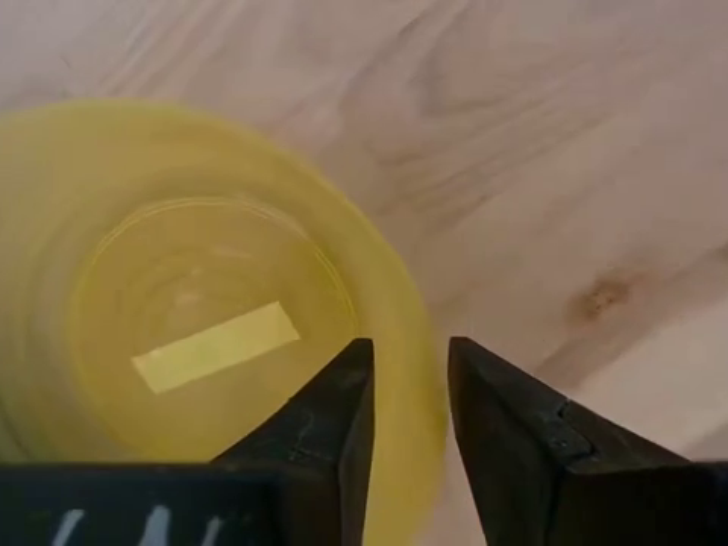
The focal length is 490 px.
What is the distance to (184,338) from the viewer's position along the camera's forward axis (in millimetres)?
143

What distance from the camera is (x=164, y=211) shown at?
0.14 metres

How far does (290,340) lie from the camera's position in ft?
0.47

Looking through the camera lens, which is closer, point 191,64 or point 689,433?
point 191,64

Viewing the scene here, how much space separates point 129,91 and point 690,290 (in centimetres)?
16.4

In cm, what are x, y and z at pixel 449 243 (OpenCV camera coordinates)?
(2.4, -0.8, 13.7)

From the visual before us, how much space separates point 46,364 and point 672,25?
7.76 inches

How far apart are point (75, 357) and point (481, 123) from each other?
135 millimetres

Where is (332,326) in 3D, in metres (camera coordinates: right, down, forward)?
(-0.009, 0.016, 0.142)

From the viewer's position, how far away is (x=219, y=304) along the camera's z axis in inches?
5.53

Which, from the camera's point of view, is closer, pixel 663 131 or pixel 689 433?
pixel 663 131

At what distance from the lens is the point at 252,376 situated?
144 millimetres

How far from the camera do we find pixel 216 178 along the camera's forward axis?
13.3cm

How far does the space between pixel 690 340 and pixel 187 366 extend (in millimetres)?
148

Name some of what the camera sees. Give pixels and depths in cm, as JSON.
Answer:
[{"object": "yellow bowl", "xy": [152, 304], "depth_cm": 14.1}]

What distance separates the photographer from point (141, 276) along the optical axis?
14.0 cm

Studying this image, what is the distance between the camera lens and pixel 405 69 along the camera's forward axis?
12.7 centimetres

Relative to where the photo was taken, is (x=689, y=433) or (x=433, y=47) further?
(x=689, y=433)
